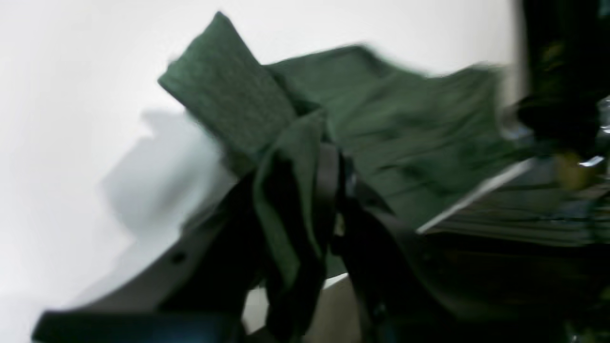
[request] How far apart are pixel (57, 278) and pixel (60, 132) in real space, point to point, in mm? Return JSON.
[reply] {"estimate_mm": 77}
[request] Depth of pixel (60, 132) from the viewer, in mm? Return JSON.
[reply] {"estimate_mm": 134}
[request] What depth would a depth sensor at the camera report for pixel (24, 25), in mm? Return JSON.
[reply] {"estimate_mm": 126}
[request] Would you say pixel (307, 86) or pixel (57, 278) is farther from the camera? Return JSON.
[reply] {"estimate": "pixel (307, 86)"}
